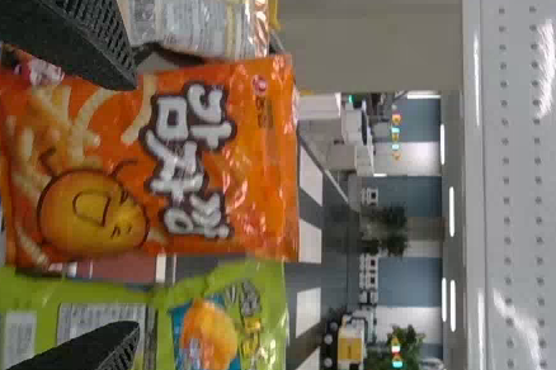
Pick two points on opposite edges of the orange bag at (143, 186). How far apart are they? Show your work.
Physical size ≈ 13.1 cm
Edges: (141, 76), (145, 249)
Apparent size = √((145 − 141)² + (249 − 76)²) = 173 px
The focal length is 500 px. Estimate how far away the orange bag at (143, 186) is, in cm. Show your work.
Distance from the camera = focal length × physical size / apparent size = 500 × 13.1 / 173 = 37.9 cm
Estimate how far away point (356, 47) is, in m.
1.990
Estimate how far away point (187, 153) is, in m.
0.374
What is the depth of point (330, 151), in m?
7.504
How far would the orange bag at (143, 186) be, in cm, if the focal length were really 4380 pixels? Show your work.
Distance from the camera = focal length × physical size / apparent size = 4380 × 13.1 / 173 = 331.7 cm
